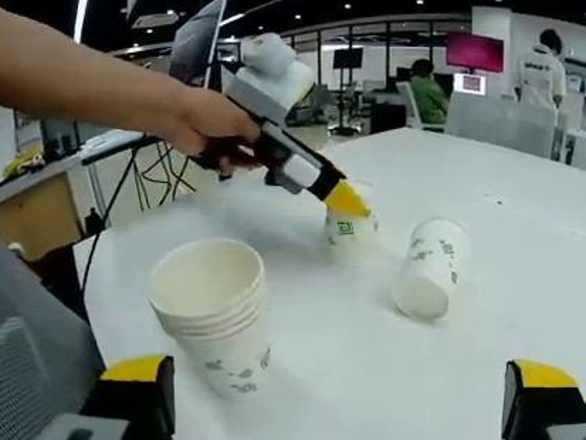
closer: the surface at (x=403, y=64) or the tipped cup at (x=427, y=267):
tipped cup at (x=427, y=267)
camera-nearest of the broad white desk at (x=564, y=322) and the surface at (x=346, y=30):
broad white desk at (x=564, y=322)
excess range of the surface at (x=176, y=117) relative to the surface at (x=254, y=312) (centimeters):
8.4
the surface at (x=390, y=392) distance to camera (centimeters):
18.8
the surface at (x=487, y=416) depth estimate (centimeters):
14.7
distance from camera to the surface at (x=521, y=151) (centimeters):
79.4
